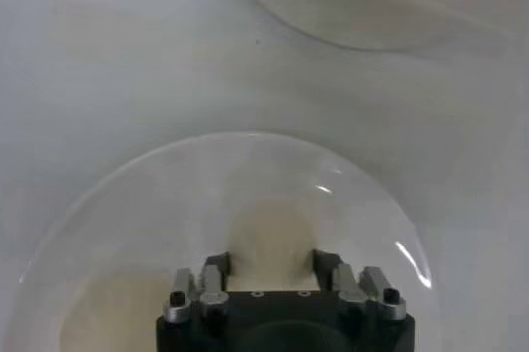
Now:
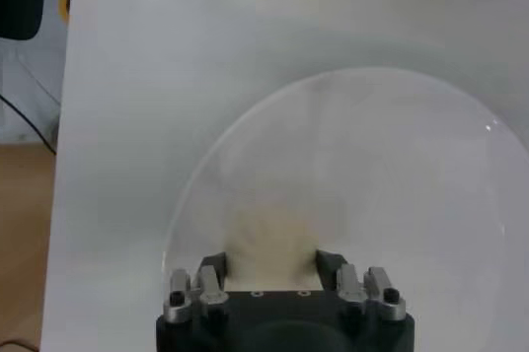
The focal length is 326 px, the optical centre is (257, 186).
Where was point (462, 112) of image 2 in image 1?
[341, 177]
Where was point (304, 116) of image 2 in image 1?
[173, 179]
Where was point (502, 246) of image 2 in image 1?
hidden
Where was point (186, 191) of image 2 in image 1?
[35, 260]
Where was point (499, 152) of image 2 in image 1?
[380, 216]
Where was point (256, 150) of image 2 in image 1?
[119, 214]
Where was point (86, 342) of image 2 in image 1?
out of view
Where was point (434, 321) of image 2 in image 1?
out of view
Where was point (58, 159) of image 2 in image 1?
out of view
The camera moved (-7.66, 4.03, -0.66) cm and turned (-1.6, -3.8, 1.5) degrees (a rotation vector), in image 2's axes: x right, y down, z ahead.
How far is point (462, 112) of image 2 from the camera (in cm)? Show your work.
Same point in image 1: (341, 177)
Lens distortion: small
Without the rotation = (341, 177) rotated by (1.6, 3.8, -1.5) degrees = (364, 165)
Disparity in x = 364 − 462 = -98 px
Pixels from centre = 364 − 257 = 107 px
Depth = (focal length × move right − pixels from centre × move ahead) / disparity = (326 × (-7.66) − 107 × (-0.66)) / (-98) = (-2497.16 − (-70.62)) / (-98) = -2426.54 / (-98) = 24.8 cm
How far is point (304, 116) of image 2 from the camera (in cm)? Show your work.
Same point in image 1: (173, 179)
Lens distortion: small
Without the rotation = (173, 179) rotated by (1.6, 3.8, -1.5) degrees = (195, 172)
Disparity in x = 195 − 304 = -109 px
Pixels from centre = 195 − 257 = -62 px
Depth = (focal length × move right − pixels from centre × move ahead) / disparity = (326 × (-7.66) − (-62) × (-0.66)) / (-109) = (-2497.16 − 40.92) / (-109) = -2538.08 / (-109) = 23.3 cm
